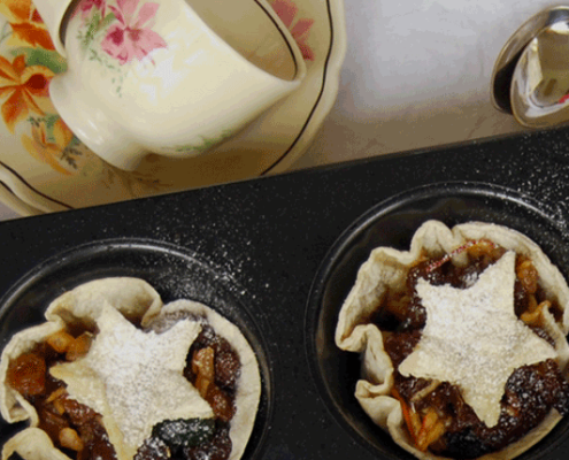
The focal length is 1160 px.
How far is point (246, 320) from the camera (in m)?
0.327
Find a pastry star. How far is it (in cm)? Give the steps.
Position in the image: (475, 337)
Edge pixels: (468, 404), (507, 252)
Apparent span = sqrt((507 - 468)**2 + (404 - 252)**2) = 157 px
True span ~ 4.3 cm
Depth = focal length * true span / apparent span = 1160 * 4.3 / 157 = 31.8 cm
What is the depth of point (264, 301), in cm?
32.7
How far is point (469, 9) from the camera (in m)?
0.381
